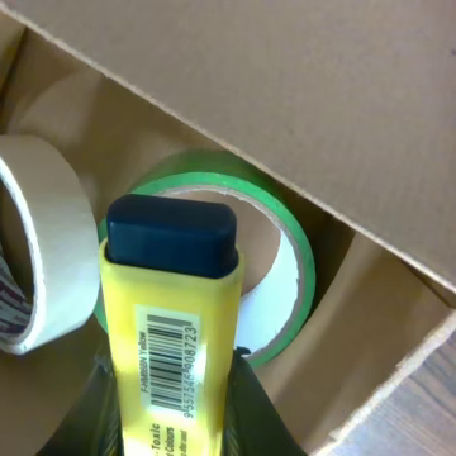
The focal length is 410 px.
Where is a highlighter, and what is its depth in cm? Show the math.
Location: (171, 261)
Edges: (108, 325), (236, 325)
Apparent size = 236 - 108 = 128 px
Actual size ≈ 2.3 cm
Depth = focal length · actual size / apparent size = 410 · 2.3 / 128 = 7.4 cm
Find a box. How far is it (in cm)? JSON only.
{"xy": [374, 112], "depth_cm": 10.6}
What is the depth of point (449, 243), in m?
0.103
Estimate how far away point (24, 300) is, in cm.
20.2
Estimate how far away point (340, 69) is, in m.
0.106
